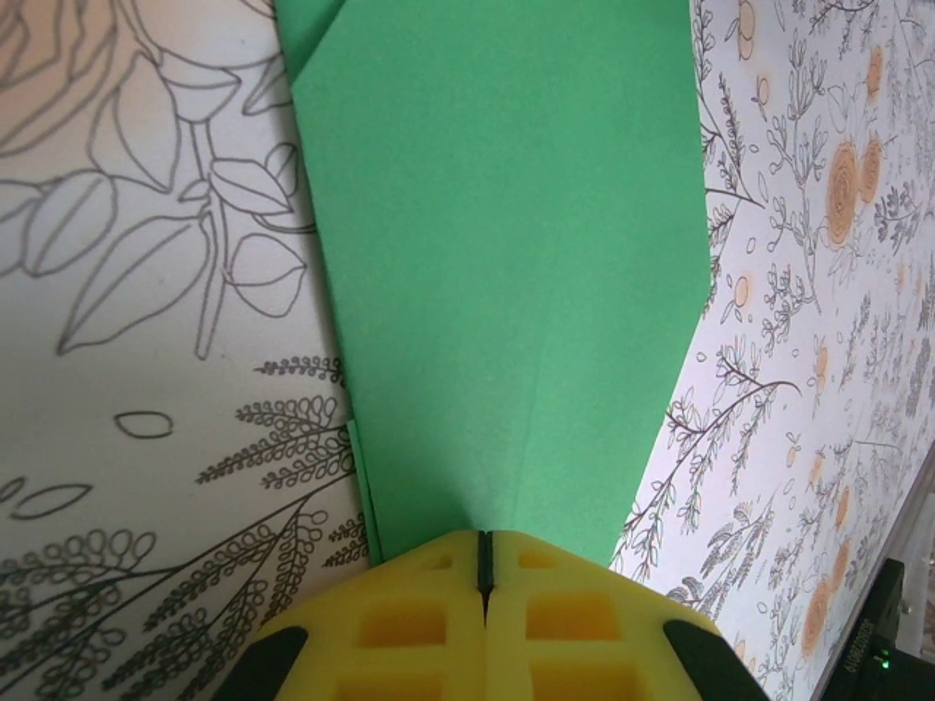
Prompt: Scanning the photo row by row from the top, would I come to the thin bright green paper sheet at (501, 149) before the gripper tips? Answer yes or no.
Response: yes

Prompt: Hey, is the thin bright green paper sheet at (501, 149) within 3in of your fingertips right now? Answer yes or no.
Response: yes

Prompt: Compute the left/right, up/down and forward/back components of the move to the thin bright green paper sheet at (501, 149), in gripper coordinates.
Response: 0.1in right / 2.4in up / 0.9in forward

